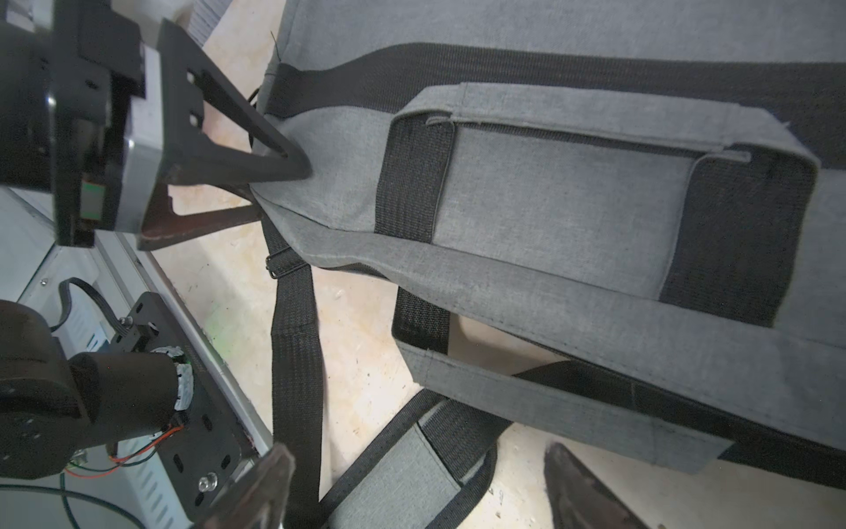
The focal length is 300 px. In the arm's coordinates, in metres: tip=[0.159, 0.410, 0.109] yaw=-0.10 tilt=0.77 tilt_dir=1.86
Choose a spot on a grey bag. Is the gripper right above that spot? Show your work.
Grey bag: pixel (580, 168)
Spot straight below the gripper: (469, 404)
Gap right in the picture: about 0.064 m
Gap up in the picture: about 0.108 m
Picture right, in the arm's axes = (cos(yaw), sin(yaw)) = (cos(-0.10), sin(-0.10)) = (0.995, -0.100)
Picture up, in the arm's axes = (-sin(yaw), cos(yaw)) = (0.100, 0.995)
Move = gap right * picture right + gap up * picture up = 0.064 * (0.995, -0.100) + 0.108 * (0.100, 0.995) = (0.074, 0.101) m
New position = tip + move = (0.159, 0.410) + (0.074, 0.101) = (0.233, 0.511) m
Distance to move = sqrt(0.074^2 + 0.101^2) = 0.125 m
Lined up (within 0.02 m)? 0.125 >= 0.02, so no
